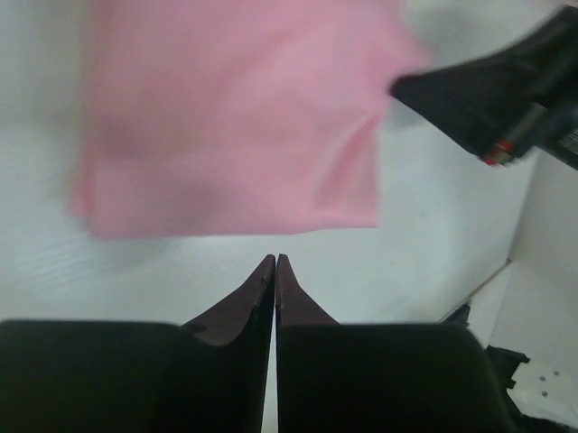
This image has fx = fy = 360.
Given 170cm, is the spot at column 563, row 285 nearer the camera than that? Yes
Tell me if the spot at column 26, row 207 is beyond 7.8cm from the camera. Yes
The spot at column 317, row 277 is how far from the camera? About 34.9cm
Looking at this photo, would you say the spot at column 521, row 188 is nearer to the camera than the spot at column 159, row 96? No
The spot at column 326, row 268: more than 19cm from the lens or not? Yes
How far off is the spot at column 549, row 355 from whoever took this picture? About 77.4cm
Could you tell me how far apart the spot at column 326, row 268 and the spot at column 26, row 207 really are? About 25.0cm
